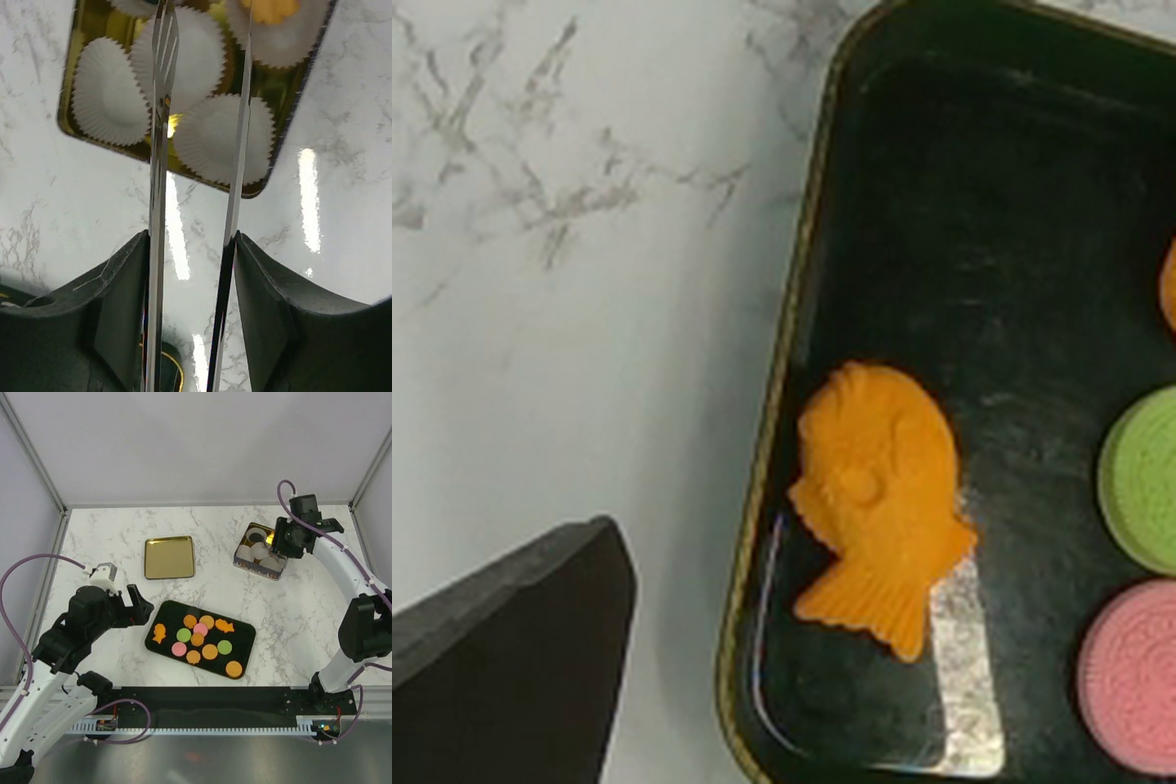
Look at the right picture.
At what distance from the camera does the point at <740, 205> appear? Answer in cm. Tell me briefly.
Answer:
Its depth is about 34.4 centimetres.
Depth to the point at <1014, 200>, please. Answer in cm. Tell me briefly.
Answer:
Its depth is about 35.3 centimetres.
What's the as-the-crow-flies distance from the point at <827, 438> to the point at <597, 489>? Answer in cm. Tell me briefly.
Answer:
About 4.9 centimetres apart.
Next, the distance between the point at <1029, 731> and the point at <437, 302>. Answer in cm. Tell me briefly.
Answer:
Around 15.8 centimetres, point to point.
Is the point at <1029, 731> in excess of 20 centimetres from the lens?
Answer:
yep
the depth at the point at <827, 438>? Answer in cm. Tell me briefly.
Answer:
32.5 centimetres.
